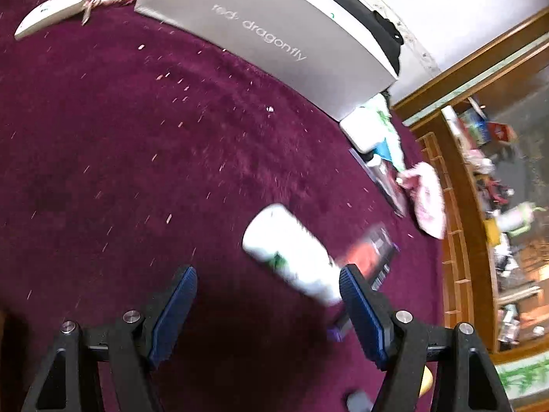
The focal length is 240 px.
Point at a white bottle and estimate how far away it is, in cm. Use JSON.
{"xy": [276, 239], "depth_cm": 12.9}
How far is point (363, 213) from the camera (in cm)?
24.1
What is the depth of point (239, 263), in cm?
14.6
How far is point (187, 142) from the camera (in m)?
0.15
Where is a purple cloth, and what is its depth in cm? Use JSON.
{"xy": [77, 151], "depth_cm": 10.8}
